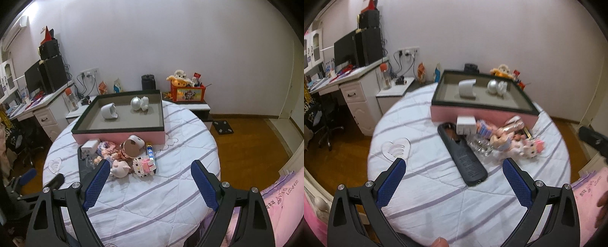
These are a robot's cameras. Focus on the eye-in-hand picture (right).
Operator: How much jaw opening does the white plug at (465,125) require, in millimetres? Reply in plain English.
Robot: Edge to edge, the white plug at (465,125) spans 40 mm.
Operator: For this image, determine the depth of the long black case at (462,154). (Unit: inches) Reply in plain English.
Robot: The range from the camera to the long black case at (462,154) is 8.2 in.
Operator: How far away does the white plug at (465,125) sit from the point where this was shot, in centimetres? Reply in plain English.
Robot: The white plug at (465,125) has a depth from the camera of 22.2 cm.
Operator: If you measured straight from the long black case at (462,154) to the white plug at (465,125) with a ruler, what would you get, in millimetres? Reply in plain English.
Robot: The long black case at (462,154) and the white plug at (465,125) sit about 54 mm from each other.
